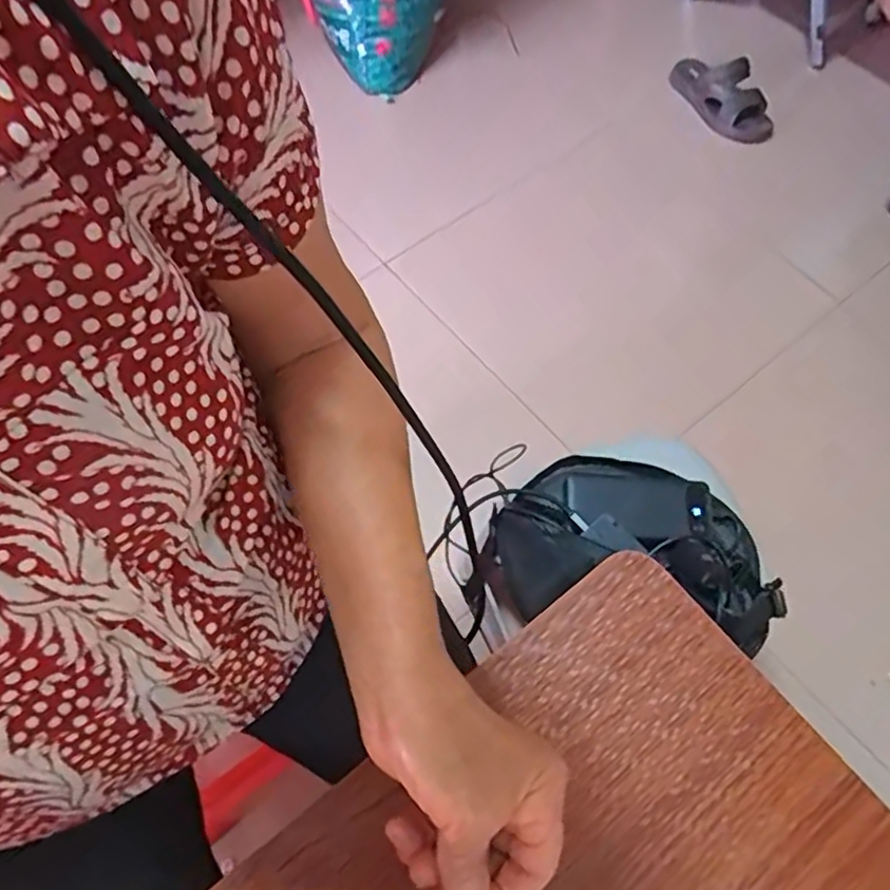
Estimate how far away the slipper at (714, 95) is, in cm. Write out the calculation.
Edge pixels: (673, 67), (770, 137)
Physical size parallel to the image plane: about 24.8 cm
Size in pixels = sqrt((770 - 673)^2 + (137 - 67)^2) = 120 px
Focal length: about 660 px
Depth = focal length * physical size / size in pixels = 660 * 24.8 / 120 = 136.4 cm
